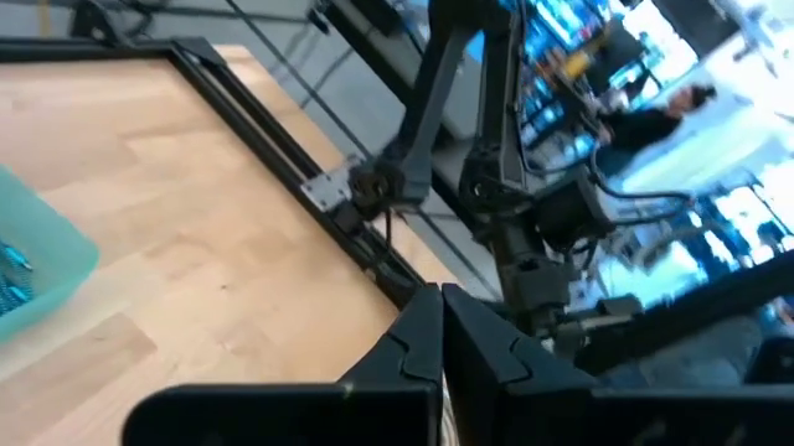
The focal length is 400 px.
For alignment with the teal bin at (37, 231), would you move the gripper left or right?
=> left
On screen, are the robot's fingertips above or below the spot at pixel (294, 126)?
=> below
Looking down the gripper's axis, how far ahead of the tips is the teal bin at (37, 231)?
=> 211 millimeters
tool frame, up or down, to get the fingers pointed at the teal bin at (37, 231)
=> down
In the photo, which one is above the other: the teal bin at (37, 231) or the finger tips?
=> the teal bin at (37, 231)
